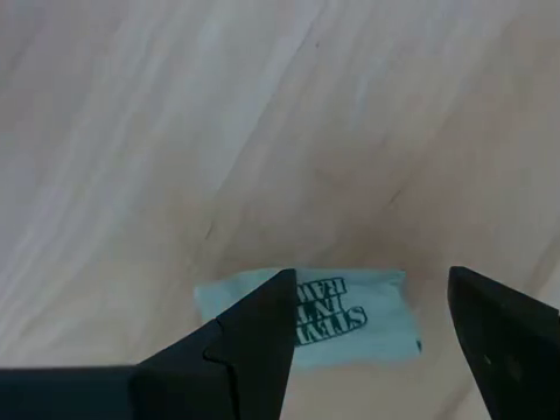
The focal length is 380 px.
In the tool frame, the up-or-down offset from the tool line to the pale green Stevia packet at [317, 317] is 14 millimeters down.
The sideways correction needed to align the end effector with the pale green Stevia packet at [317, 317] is 16 millimeters left.
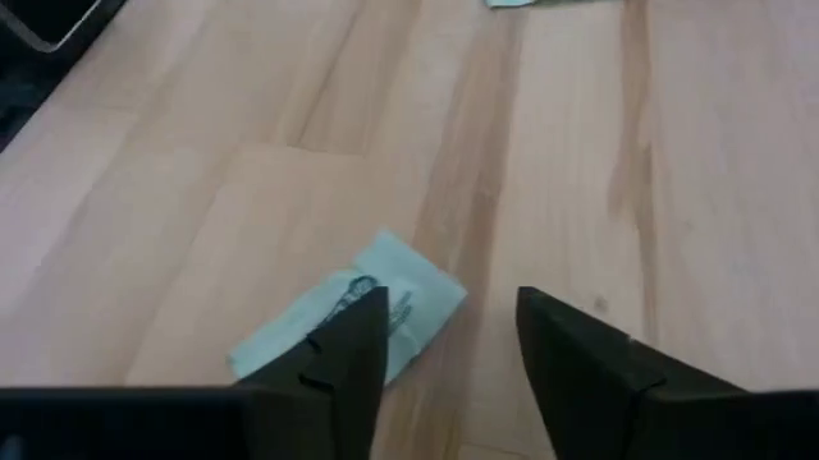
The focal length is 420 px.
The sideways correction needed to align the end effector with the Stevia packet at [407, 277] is 11 millimeters left.
